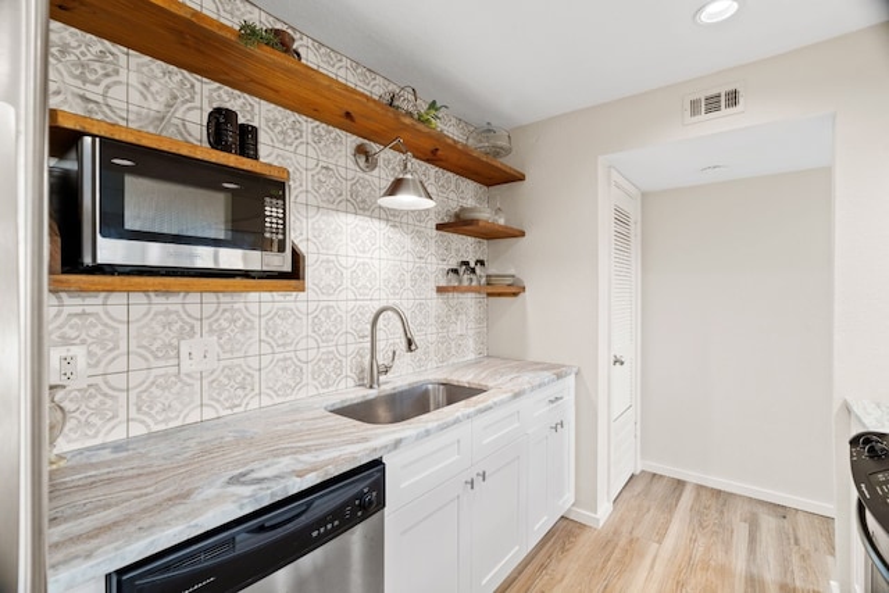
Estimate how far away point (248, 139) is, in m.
1.367
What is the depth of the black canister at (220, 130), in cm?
131.5
